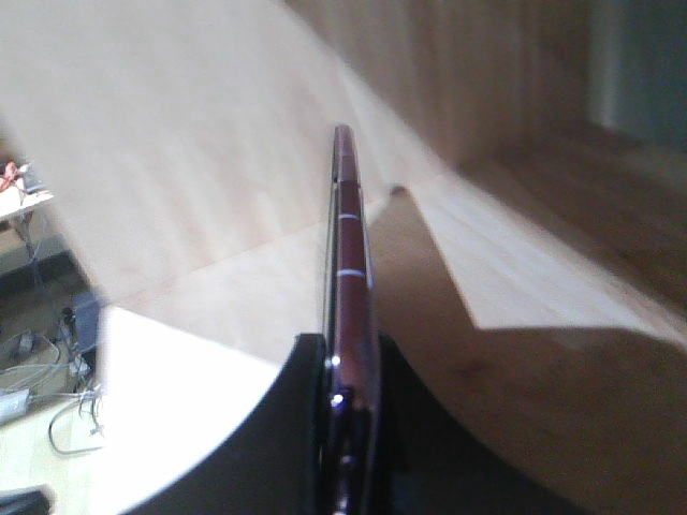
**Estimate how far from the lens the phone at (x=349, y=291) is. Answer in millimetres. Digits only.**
99

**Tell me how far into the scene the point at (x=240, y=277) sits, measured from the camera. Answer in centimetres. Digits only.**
27.6

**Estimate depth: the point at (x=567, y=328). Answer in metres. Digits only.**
0.200

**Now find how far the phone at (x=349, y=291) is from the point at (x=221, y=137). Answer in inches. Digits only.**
6.8

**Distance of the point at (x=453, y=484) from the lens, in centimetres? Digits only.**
6.4

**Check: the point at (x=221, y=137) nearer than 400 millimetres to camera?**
yes

